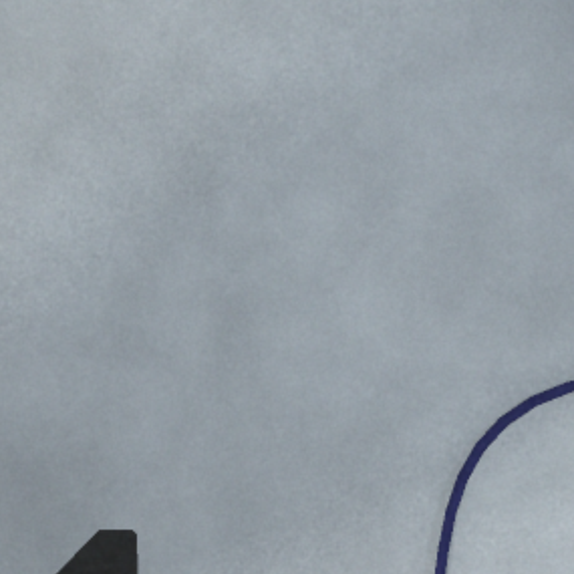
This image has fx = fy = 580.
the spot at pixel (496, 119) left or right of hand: Right
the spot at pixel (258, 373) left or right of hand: Left
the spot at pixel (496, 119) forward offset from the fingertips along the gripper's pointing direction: 79 mm
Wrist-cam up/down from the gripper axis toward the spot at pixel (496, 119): Up
